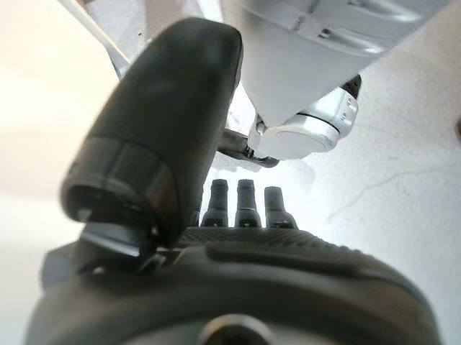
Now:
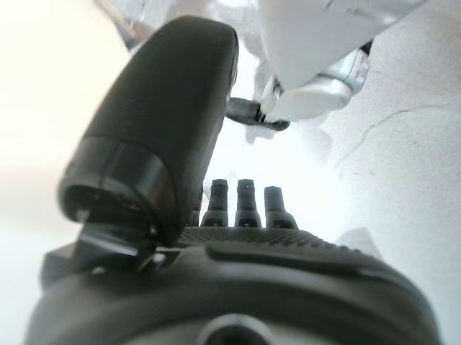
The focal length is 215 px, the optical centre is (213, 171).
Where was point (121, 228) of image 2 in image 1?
on the gripper
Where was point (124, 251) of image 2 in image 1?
on the gripper
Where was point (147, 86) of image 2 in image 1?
on the gripper
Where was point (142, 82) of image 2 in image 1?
on the gripper
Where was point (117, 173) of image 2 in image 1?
on the gripper
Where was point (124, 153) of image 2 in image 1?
on the gripper
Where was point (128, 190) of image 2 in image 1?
on the gripper
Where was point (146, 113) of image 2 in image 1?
on the gripper
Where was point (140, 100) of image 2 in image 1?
on the gripper
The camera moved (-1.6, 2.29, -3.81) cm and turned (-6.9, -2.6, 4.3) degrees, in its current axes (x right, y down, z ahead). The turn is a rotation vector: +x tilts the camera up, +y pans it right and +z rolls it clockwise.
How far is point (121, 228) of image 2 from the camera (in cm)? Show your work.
Match in image 1: it moves with the camera, so can't triangulate
Depth by eye ≈ 5.7 cm
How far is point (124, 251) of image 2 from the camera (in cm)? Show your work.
Match in image 1: it moves with the camera, so can't triangulate
Depth by eye ≈ 5.4 cm
